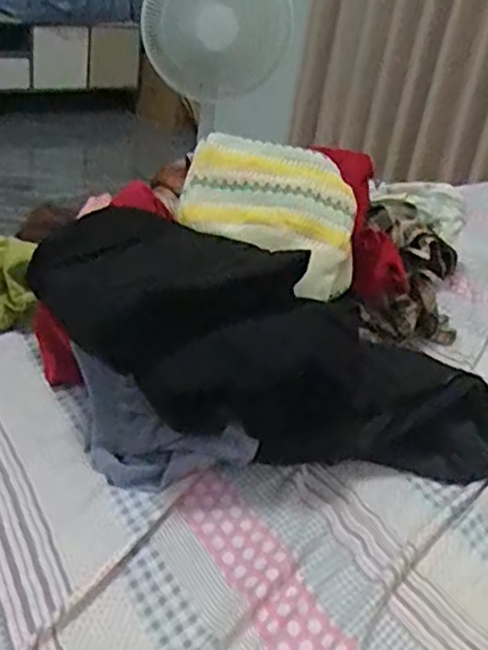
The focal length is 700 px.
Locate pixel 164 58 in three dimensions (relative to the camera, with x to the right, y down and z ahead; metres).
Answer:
(-0.179, -0.602, 1.540)

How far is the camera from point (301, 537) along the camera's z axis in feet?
1.883

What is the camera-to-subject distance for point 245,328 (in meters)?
0.597

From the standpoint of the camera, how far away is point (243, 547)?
1.841ft

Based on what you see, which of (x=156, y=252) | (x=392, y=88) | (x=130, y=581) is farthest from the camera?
(x=392, y=88)

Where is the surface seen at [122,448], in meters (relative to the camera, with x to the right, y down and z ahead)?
(-0.106, 0.107, 0.614)

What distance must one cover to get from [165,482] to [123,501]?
0.129 ft

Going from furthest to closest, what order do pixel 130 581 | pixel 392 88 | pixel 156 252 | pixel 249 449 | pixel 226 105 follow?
pixel 392 88 → pixel 226 105 → pixel 156 252 → pixel 249 449 → pixel 130 581

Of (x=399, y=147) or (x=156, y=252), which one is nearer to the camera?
(x=156, y=252)

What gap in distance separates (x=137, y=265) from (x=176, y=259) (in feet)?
0.126

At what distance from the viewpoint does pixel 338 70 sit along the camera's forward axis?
93.98 inches

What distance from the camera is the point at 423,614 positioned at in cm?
53.7

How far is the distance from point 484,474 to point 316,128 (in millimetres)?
2132

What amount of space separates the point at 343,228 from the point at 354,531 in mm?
309

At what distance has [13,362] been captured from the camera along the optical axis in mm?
727

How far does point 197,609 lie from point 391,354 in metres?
0.280

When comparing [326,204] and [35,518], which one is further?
[326,204]

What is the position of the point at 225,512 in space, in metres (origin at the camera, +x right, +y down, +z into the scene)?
(-0.016, 0.155, 0.590)

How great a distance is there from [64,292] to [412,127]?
1773 millimetres

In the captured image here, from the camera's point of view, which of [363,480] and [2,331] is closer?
[363,480]

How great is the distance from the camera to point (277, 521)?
0.586 m

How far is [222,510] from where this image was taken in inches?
23.38

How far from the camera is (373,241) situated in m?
0.774
